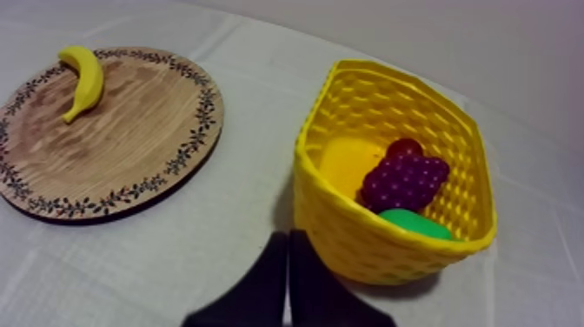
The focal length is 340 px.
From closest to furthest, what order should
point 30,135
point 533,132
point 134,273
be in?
1. point 134,273
2. point 30,135
3. point 533,132

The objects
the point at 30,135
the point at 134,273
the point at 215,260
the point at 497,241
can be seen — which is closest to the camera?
the point at 134,273

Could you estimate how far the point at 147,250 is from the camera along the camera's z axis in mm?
264

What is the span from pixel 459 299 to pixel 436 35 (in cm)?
47.9

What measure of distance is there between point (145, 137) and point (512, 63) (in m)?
0.65

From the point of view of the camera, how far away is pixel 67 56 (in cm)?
37.4

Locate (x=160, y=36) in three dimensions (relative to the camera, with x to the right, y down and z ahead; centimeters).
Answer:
(-23.8, -21.8, 50.5)

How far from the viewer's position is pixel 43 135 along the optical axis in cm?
31.0

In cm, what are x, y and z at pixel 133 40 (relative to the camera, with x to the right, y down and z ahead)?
(-27.7, -20.6, 48.1)

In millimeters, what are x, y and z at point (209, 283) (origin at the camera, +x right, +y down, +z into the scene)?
(-76, 98, 260)

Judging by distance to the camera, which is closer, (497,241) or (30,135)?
(30,135)

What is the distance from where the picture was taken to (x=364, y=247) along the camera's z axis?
0.768 feet

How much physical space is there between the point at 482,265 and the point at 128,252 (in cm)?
37.0

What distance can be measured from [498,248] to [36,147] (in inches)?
22.16

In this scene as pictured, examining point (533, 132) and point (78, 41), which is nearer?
point (78, 41)

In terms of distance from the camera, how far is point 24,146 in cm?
29.0

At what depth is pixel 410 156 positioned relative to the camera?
33.7 cm

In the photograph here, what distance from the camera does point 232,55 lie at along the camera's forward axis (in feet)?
1.65

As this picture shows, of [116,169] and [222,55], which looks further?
[222,55]

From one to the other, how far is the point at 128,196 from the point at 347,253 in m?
0.20

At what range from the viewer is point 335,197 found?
0.716ft

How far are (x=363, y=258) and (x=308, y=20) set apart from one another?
50.5cm

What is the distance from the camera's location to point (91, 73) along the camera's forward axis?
1.160 feet
